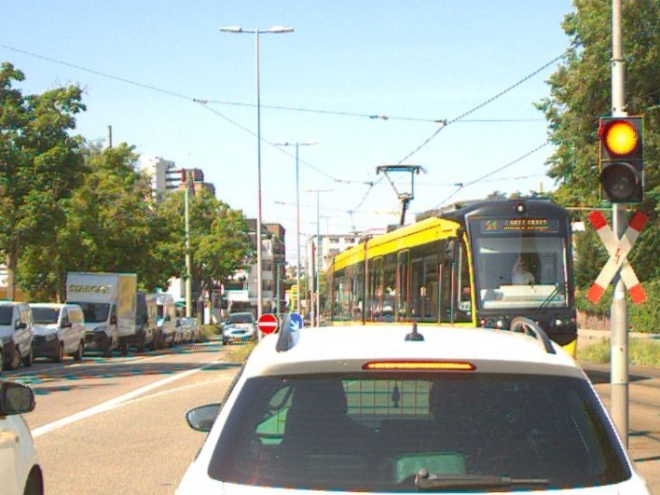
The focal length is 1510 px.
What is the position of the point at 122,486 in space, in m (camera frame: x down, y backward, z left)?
(2.00, -13.21, 1.81)

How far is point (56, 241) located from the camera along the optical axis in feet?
211

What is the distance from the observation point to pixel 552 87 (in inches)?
2357

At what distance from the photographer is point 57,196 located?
2238 inches

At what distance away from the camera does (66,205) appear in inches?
2180

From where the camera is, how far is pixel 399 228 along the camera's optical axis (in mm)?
38926

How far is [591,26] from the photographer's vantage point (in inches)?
2265

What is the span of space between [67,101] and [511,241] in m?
30.0

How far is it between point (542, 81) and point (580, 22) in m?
2.83

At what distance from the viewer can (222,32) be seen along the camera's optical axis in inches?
1935

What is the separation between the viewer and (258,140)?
161ft

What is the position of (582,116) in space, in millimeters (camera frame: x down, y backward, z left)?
(-4944, -59223, -9942)

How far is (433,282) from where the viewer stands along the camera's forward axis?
31.2 meters

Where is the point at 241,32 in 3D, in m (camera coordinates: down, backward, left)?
(-6.63, -49.20, 2.85)
